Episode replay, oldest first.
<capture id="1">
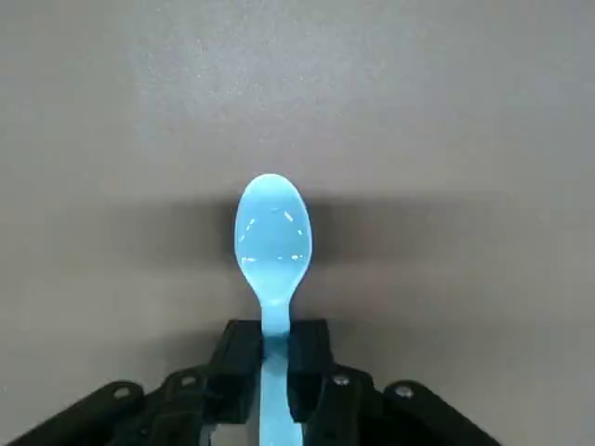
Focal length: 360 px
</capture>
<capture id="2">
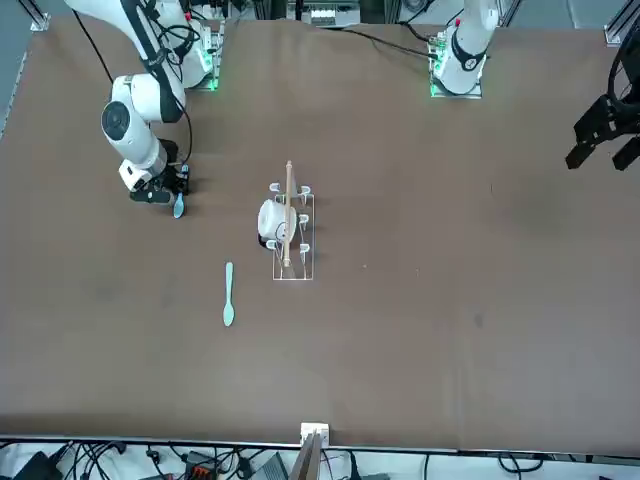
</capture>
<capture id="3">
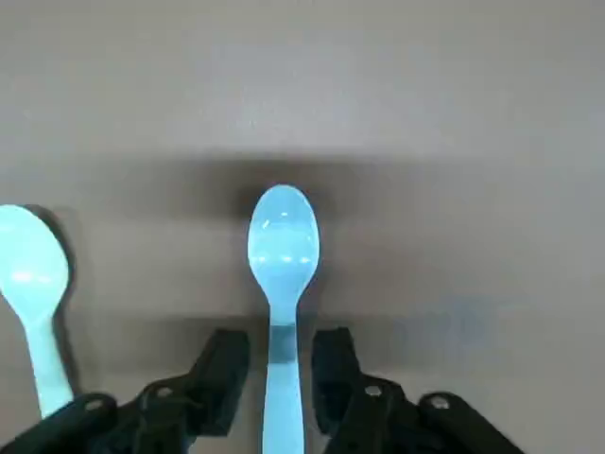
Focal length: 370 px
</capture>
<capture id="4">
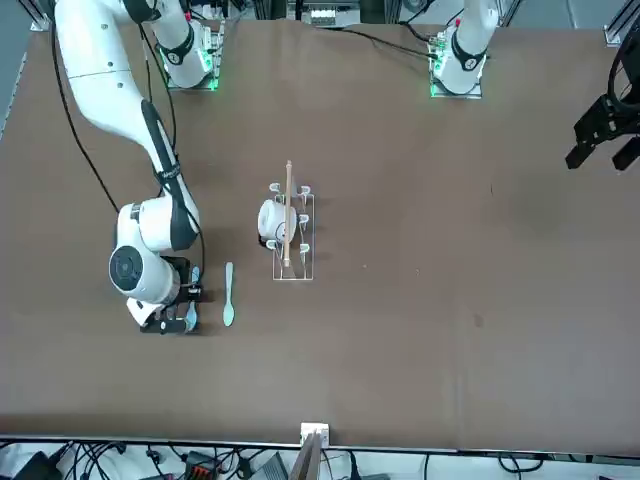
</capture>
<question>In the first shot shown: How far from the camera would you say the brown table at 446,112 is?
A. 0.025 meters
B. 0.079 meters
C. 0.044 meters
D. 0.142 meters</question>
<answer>D</answer>
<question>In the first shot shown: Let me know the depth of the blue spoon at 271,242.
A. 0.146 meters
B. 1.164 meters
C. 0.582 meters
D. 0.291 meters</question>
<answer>A</answer>
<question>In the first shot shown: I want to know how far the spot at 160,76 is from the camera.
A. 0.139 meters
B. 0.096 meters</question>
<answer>A</answer>
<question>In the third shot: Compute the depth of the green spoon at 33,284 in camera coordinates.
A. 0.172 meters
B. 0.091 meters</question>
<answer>A</answer>
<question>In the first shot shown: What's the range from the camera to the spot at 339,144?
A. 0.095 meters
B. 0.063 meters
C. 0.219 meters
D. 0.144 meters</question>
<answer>D</answer>
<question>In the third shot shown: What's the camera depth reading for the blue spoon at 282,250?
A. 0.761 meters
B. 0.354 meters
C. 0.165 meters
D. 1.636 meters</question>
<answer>C</answer>
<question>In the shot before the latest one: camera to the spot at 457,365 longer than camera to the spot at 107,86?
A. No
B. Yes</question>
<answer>B</answer>
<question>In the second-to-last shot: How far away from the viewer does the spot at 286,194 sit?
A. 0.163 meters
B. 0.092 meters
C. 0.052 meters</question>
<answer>A</answer>
